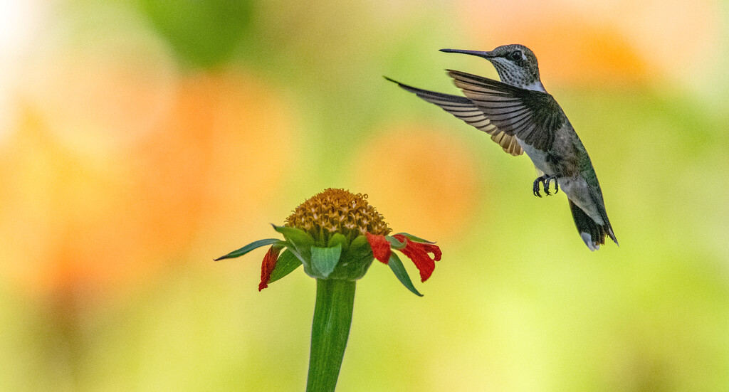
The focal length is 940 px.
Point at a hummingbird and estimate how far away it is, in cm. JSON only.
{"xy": [529, 131], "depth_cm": 29.1}
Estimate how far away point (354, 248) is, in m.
0.26
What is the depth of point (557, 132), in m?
0.30
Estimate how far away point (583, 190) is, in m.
0.31
